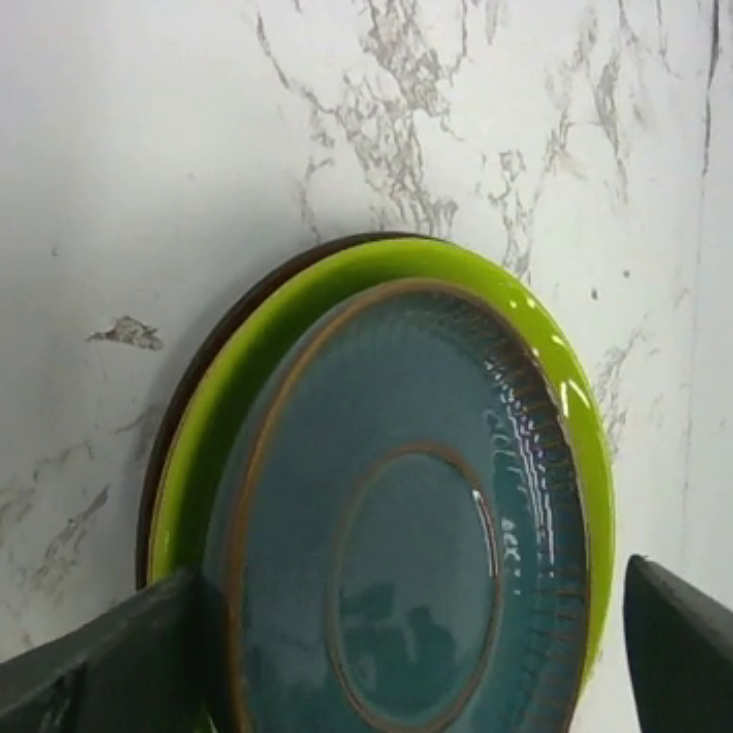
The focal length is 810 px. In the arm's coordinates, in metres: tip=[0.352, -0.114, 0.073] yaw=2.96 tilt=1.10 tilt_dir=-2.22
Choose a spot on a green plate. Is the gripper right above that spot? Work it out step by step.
Green plate: at (240, 368)
Where the gripper would land: (327, 577)
Error right in the picture ≈ -0.023 m
Error up in the picture ≈ 0.041 m
Picture right, in the arm's axes = (cos(yaw), sin(yaw)) = (cos(2.96), sin(2.96)) = (-0.984, 0.181)
Picture up, in the arm's axes = (-sin(yaw), cos(yaw)) = (-0.181, -0.984)
Move = error right * picture right + error up * picture up = -0.023 * (-0.984, 0.181) + 0.041 * (-0.181, -0.984) = (0.015, -0.045) m
New position = tip + move = (0.352, -0.114) + (0.015, -0.045) = (0.367, -0.159) m
Distance to move = sqrt(0.015^2 + (-0.045)^2) = 0.047 m
Lined up (within 0.02 m)? 0.047 >= 0.02, so no
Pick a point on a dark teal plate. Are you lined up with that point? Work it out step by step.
Dark teal plate: at (397, 552)
Where the gripper would land: (327, 577)
Error right in the picture ≈ 0.024 m
Error up in the picture ≈ 0.004 m
Picture right, in the arm's axes = (cos(yaw), sin(yaw)) = (cos(2.96), sin(2.96)) = (-0.984, 0.181)
Picture up, in the arm's axes = (-sin(yaw), cos(yaw)) = (-0.181, -0.984)
Move = error right * picture right + error up * picture up = 0.024 * (-0.984, 0.181) + 0.004 * (-0.181, -0.984) = (-0.024, 0.000) m
New position = tip + move = (0.352, -0.114) + (-0.024, 0.000) = (0.328, -0.114) m
Distance to move = sqrt((-0.024)^2 + 0.000^2) = 0.024 m
Lined up (within 0.02 m)? 0.024 >= 0.02, so no
